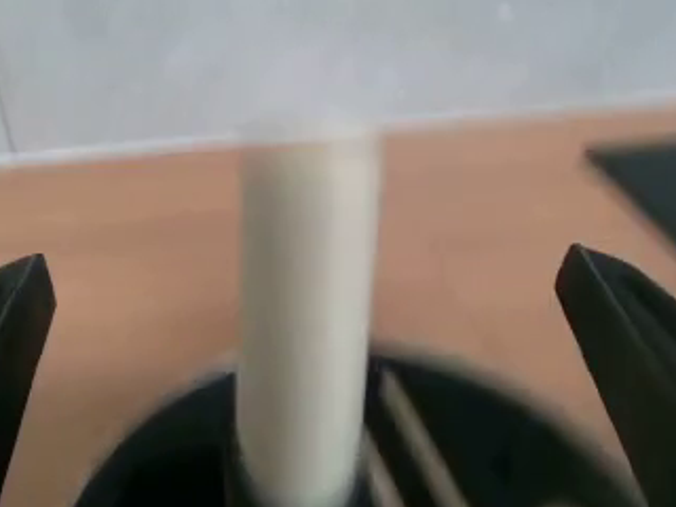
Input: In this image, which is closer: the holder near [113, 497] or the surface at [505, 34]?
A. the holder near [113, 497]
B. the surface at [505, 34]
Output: A
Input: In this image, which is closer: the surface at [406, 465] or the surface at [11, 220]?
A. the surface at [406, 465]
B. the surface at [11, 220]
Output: A
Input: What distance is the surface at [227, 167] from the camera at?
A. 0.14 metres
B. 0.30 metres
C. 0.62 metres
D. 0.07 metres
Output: C
